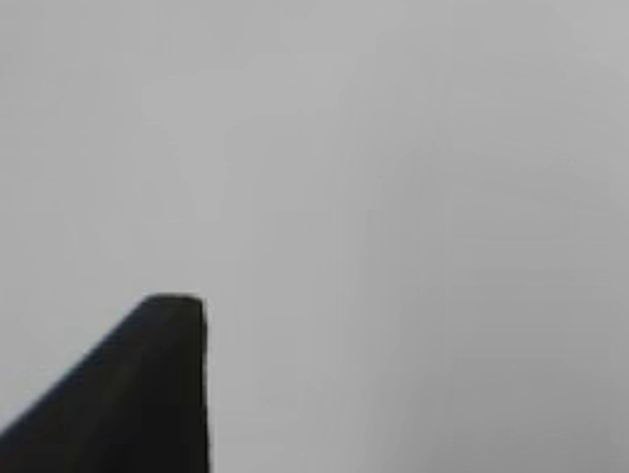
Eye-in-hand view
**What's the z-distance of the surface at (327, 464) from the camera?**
approximately 14.2 inches

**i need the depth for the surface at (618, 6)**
approximately 17.5 inches

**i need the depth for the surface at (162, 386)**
approximately 4.1 inches

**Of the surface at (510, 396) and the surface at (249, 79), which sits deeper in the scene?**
the surface at (249, 79)

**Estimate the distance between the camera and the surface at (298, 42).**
approximately 17.6 inches

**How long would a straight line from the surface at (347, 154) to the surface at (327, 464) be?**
approximately 4.4 inches

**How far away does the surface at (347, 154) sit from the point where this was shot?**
approximately 16.4 inches

